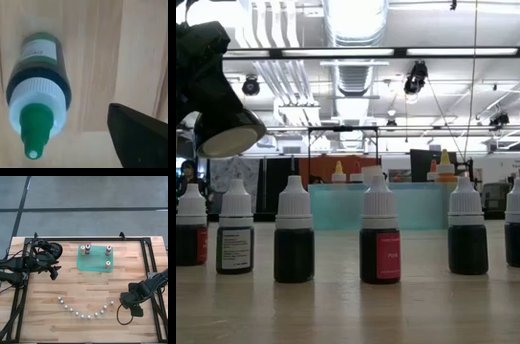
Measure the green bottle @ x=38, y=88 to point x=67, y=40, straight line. 0.09 m
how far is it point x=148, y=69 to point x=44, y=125 0.13 m
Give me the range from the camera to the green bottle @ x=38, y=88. 0.11 m
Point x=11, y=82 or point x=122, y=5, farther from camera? point x=122, y=5
